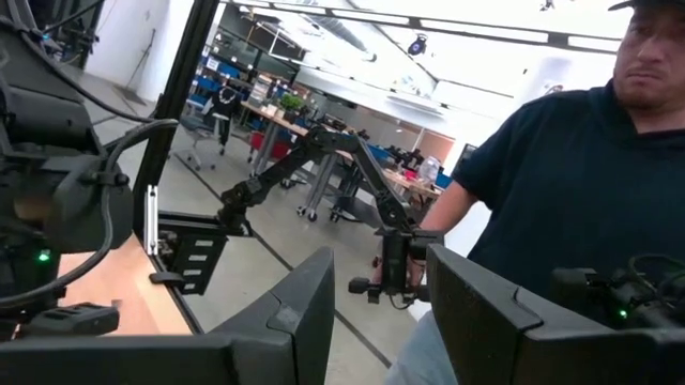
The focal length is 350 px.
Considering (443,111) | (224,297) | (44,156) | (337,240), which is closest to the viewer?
(44,156)

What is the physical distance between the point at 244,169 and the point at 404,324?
10.176 feet

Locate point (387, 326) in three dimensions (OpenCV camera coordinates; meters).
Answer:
(0.314, 0.961, 2.543)

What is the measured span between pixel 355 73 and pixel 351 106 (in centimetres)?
51.3

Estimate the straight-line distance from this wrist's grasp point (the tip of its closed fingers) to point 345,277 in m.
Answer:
3.000

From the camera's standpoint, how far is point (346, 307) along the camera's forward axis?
2556 millimetres

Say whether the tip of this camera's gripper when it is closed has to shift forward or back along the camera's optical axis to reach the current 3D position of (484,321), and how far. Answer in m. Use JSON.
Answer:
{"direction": "back", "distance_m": 0.040}

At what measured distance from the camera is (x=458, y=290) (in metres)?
0.081

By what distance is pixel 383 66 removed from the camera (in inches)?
211.29

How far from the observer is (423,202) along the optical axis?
360.5cm

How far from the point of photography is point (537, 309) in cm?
6.4

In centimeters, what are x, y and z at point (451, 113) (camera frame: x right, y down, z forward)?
(159.7, -124.1, 522.3)

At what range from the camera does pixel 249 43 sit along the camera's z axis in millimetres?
5217

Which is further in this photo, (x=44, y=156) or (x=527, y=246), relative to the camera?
(x=527, y=246)

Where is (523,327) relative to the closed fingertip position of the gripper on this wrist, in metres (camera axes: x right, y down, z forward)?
(0.020, 0.003, -0.051)

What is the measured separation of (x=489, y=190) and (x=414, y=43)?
4906 millimetres

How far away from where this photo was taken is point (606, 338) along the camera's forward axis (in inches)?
1.60

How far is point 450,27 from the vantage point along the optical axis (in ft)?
9.098

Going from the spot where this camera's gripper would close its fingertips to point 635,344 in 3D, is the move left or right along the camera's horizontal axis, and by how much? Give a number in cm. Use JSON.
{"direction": "right", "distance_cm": 2.1}

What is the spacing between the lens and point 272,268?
2689 millimetres

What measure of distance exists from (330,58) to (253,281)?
4.131 m

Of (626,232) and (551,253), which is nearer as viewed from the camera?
(626,232)

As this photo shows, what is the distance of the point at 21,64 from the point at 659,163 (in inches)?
29.90

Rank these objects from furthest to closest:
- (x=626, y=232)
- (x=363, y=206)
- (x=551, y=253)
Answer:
1. (x=363, y=206)
2. (x=551, y=253)
3. (x=626, y=232)

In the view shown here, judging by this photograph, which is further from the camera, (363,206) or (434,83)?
(434,83)

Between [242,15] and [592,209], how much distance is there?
5678 millimetres

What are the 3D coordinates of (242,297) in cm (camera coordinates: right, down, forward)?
(-64.5, 63.9, 216.8)
